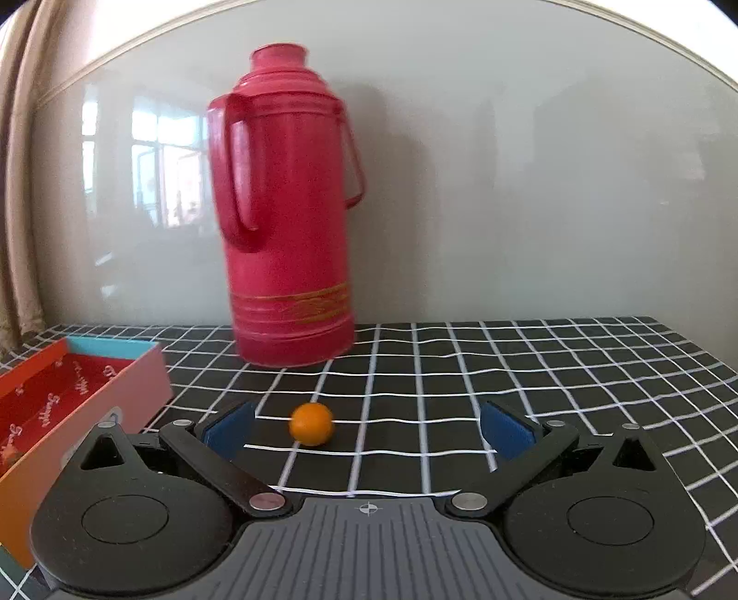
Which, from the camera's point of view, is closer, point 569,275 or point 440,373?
point 440,373

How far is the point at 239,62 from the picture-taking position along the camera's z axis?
39.8cm

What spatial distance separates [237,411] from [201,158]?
1.607ft

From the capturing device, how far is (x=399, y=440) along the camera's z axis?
9.72 inches

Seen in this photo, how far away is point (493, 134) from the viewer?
40.8cm

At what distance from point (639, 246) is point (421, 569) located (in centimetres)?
60.7

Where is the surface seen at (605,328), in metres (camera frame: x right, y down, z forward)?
(0.351, 0.014, 0.417)

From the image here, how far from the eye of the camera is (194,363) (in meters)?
0.377

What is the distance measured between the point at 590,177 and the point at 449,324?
320 millimetres

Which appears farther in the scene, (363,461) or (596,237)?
(596,237)

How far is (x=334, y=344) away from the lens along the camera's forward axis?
0.384 metres

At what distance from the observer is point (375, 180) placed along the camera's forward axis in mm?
443

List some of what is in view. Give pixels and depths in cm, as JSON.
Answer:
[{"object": "red flask", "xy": [286, 208], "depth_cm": 31.9}, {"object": "box", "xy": [92, 406], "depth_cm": 18.8}, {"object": "bench", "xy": [508, 369], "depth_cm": 33.4}]

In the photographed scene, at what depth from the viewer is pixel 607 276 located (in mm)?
449

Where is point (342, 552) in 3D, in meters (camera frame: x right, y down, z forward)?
(-0.004, 0.036, 0.045)

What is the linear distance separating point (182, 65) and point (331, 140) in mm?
369

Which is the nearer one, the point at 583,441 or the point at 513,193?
the point at 583,441

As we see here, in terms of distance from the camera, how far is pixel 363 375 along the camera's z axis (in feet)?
1.120
